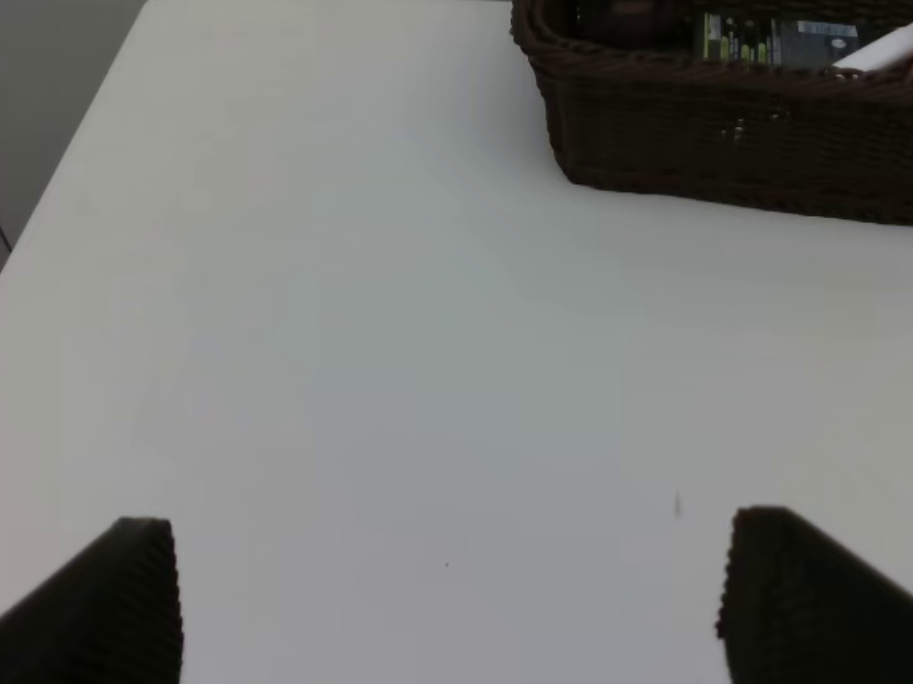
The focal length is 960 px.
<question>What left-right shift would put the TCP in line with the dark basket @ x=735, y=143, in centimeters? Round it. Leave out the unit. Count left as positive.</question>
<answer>-15</answer>
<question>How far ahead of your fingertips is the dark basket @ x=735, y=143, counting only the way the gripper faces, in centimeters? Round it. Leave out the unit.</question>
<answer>38</answer>
